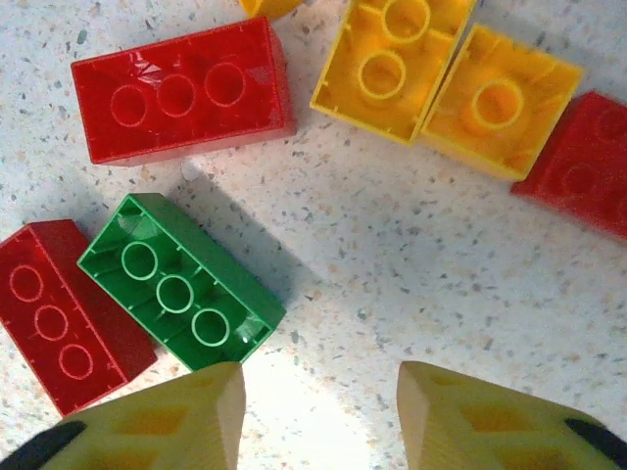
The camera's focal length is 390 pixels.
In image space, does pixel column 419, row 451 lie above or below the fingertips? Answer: below
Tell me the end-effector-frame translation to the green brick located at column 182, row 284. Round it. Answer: 2 in to the left / 0 in up / 2 in forward
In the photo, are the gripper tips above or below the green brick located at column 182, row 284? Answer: below
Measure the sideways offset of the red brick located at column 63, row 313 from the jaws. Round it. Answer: 3 in to the left
